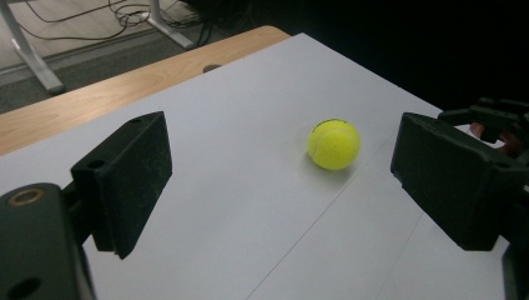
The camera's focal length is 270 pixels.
The width of the tennis ball is 6.3 cm.
